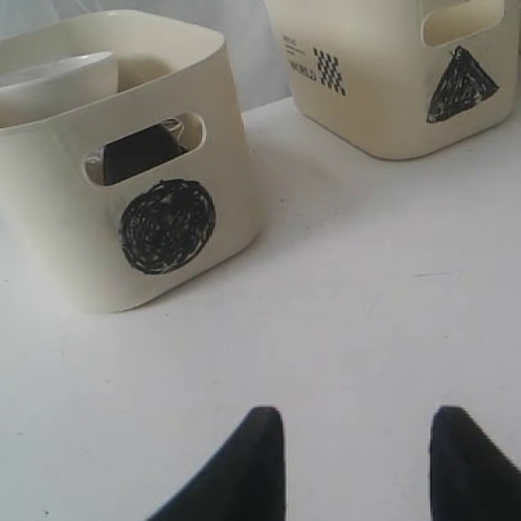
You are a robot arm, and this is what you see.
How much higher or lower than the tool line is the triangle bin seen at 376,105, as seen by the wrist camera in inches? A rough figure will do.
1 up
After a 5.9 in push forward along its pointing axis, is the end effector still shy of the circle bin seen at 40,220? Reply YES or NO.
YES
Which way must you shift to be aligned with the circle bin seen at 40,220: left or right?
left
After going 8 in forward, am I still short of the triangle bin seen at 376,105? Reply YES or NO.
YES
